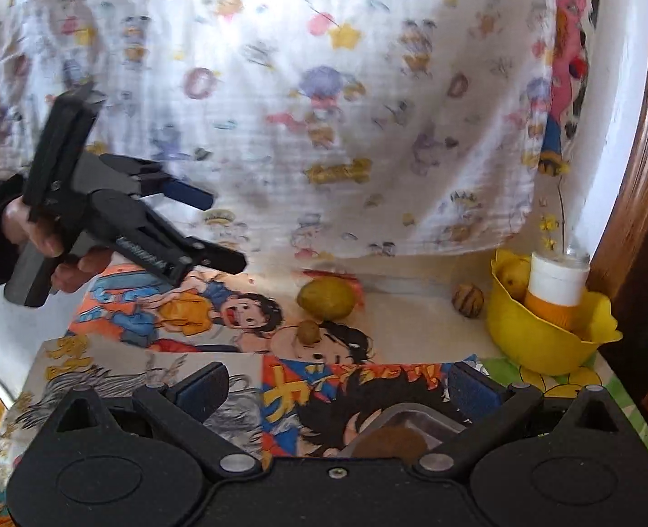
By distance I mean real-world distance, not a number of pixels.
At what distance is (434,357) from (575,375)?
23.2cm

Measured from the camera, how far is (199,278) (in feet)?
1.458

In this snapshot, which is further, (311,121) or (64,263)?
(311,121)

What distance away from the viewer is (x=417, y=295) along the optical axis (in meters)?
0.503

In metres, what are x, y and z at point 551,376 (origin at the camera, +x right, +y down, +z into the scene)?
(0.312, 0.151, 0.370)

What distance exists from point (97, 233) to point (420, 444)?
0.901ft

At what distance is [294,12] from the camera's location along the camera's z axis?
0.269m

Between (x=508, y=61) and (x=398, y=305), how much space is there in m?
0.376

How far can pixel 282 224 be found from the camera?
1.253 feet

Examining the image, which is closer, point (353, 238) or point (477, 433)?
point (477, 433)

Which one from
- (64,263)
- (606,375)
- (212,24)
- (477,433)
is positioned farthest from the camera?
(606,375)

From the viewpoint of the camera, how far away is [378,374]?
352mm

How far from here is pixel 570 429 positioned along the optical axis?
0.052 m

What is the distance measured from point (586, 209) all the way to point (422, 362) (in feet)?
1.324

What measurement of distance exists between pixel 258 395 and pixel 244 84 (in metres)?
0.301

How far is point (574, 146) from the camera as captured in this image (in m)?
0.405

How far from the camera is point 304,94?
1.005 feet

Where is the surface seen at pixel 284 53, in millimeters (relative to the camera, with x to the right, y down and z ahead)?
(-40, -207, 287)

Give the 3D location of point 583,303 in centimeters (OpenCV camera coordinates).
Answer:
(39.5, 5.5, 40.4)

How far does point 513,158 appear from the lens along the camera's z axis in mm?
385

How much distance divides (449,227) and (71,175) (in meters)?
0.413

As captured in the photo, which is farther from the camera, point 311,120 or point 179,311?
point 179,311

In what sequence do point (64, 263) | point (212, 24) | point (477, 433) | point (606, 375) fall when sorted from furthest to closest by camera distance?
point (606, 375), point (212, 24), point (64, 263), point (477, 433)
